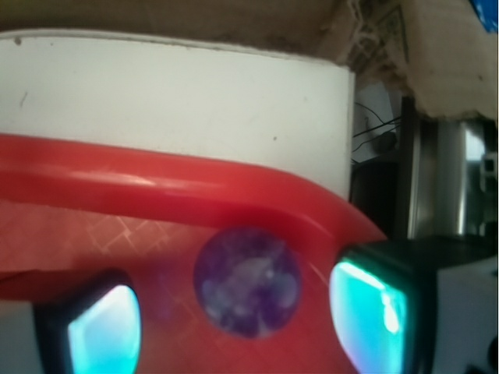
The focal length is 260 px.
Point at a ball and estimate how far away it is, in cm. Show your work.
Position in the image: (247, 282)
Edges: (242, 227), (253, 337)
Apparent size = √((253 - 242)² + (337 - 227)²) = 111 px
Actual size ≈ 2.6 cm
Distance = focal length · actual size / apparent size = 260 · 2.6 / 111 = 6.1 cm
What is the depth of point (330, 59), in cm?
9.2
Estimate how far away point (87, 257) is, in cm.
7.7
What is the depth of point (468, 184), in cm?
6.9
